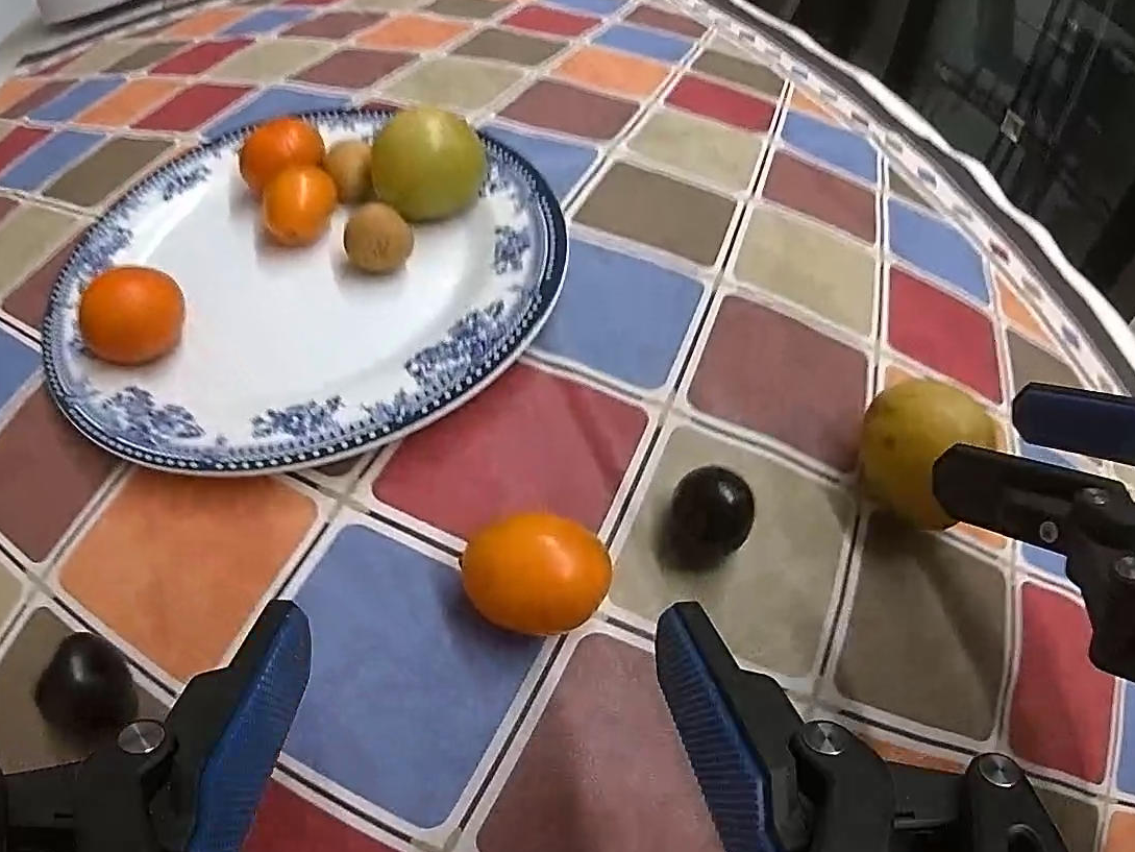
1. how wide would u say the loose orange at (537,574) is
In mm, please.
37 mm
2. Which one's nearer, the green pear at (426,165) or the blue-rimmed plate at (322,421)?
The closer one is the blue-rimmed plate.
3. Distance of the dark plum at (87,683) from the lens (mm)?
Looks like 135 mm.
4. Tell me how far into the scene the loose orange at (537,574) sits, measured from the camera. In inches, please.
5.9 in from the camera.
